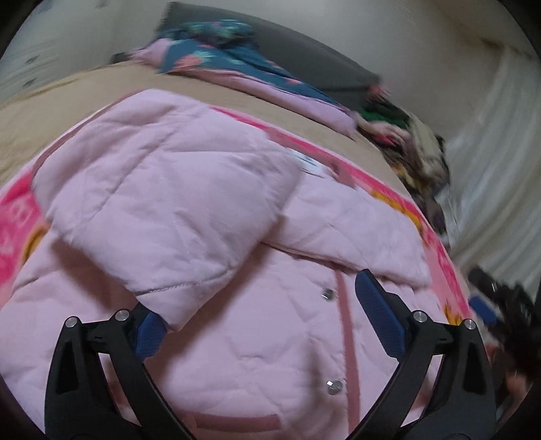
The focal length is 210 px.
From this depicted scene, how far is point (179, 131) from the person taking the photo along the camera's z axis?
13.6 cm

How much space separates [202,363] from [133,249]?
3.43 inches

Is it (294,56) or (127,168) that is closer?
(127,168)

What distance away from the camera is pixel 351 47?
1.472 m

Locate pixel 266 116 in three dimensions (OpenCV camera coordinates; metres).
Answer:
(-0.016, -0.385, 0.754)

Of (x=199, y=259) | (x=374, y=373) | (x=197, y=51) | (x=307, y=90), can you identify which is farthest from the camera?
(x=307, y=90)

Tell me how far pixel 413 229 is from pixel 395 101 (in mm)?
2216

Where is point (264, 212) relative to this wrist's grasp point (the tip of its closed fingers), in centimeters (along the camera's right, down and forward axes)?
(-0.4, -3.7, 3.0)

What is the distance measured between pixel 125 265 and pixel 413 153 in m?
1.901

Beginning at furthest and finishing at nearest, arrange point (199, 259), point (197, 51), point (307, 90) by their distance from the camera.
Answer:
point (307, 90) > point (197, 51) > point (199, 259)

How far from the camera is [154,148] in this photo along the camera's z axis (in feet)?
0.413

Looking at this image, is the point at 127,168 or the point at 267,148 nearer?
the point at 127,168

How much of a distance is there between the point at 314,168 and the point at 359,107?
1.757 meters

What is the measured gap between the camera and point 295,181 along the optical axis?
0.610 feet

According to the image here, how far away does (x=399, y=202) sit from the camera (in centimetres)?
63.4

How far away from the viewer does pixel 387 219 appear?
0.343 m

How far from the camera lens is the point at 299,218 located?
0.233m

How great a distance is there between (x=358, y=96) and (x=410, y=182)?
37.19 inches

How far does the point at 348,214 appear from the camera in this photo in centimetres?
28.3

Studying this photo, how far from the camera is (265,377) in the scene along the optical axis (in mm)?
116

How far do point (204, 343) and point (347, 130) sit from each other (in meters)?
1.277

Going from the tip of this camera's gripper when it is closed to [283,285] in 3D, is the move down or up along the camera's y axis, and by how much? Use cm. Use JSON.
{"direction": "down", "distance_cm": 3.1}

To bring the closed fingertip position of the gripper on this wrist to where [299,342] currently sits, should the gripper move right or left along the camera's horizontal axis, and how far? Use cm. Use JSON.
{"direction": "right", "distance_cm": 2.4}

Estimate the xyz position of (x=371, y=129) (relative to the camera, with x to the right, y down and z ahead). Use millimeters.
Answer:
(832, -712, 1474)

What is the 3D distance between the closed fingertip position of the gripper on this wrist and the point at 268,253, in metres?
0.083

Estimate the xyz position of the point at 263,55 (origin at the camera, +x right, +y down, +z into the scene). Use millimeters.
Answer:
(-61, -1380, 1413)

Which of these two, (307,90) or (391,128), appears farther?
(391,128)
